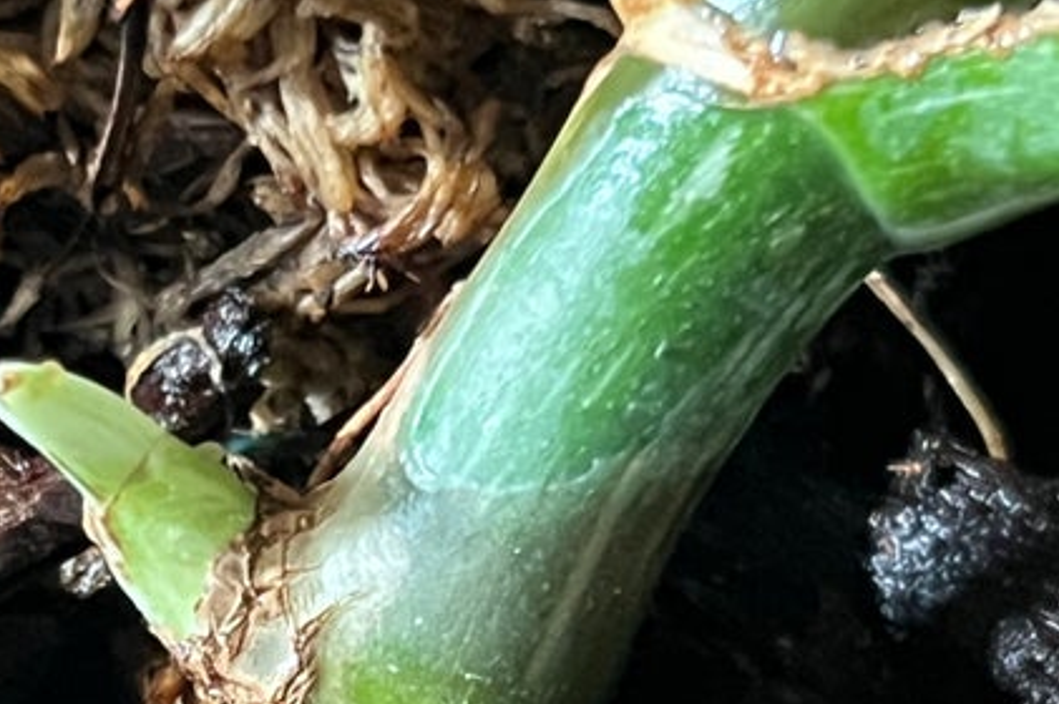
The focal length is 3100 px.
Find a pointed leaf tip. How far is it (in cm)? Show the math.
Location: (129, 486)
Opposite edges: (13, 360), (207, 579)
Span in pixels = sqrt((207 - 13)^2 + (579 - 360)^2) = 293 px
True span: about 1.6 cm
Distance from the camera = focal length * true span / span in pixels = 3100 * 1.6 / 293 = 16.9 cm
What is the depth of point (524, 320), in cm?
15.8
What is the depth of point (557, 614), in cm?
16.2
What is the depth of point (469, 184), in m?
0.173
